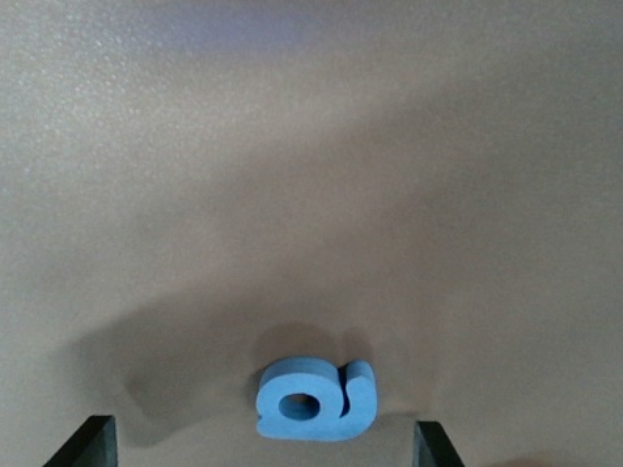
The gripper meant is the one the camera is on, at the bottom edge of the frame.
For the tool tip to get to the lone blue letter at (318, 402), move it 1.6 centimetres to the right, 2.2 centimetres up and 2.0 centimetres back.
